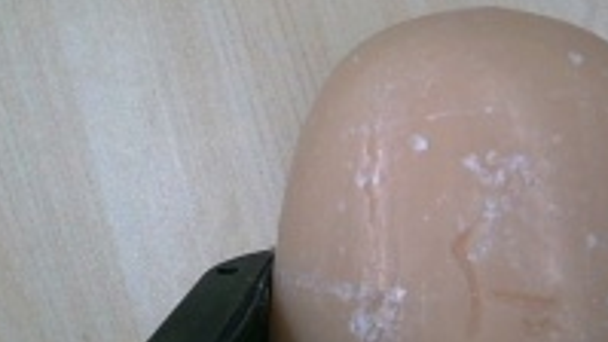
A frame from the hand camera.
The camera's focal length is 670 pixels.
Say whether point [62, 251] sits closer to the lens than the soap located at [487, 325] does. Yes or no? no
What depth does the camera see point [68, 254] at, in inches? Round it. That's 6 inches.
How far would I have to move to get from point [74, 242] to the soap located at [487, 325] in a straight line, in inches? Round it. Somewhere around 4 inches.
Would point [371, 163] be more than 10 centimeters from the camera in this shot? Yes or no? no
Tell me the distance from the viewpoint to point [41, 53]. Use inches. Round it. About 7 inches from the camera.
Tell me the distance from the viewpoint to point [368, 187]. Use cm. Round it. About 8 centimeters from the camera.
